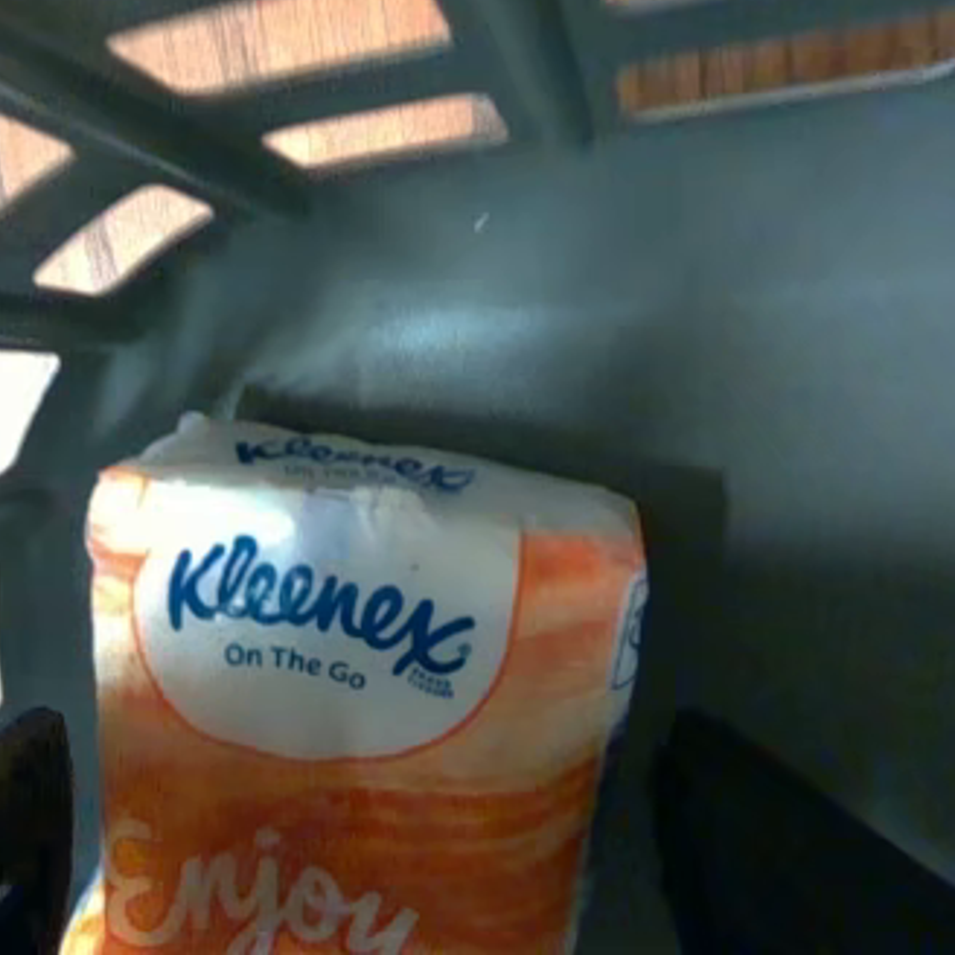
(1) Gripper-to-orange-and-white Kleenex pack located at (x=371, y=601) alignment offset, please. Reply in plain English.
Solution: About 0.2 cm right and 2.2 cm up.
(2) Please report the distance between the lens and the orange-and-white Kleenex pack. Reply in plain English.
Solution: Approximately 8.4 cm.
